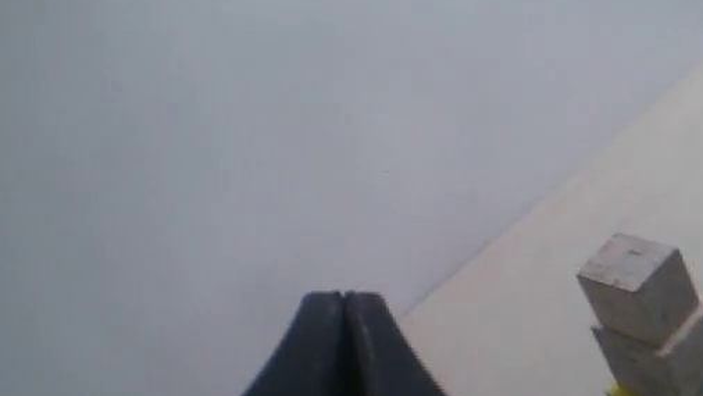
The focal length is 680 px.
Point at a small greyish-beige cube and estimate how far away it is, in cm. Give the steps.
Position in the image: (637, 282)
Edge pixels: (603, 325), (678, 250)
Size in pixels = sqrt((678 - 603)^2 + (325 - 250)^2) = 106 px
Real size ≈ 6.0 cm
Depth = focal length * real size / size in pixels = 680 * 6.0 / 106 = 38.5 cm
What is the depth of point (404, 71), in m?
0.78
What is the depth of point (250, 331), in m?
0.73
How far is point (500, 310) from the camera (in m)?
0.75
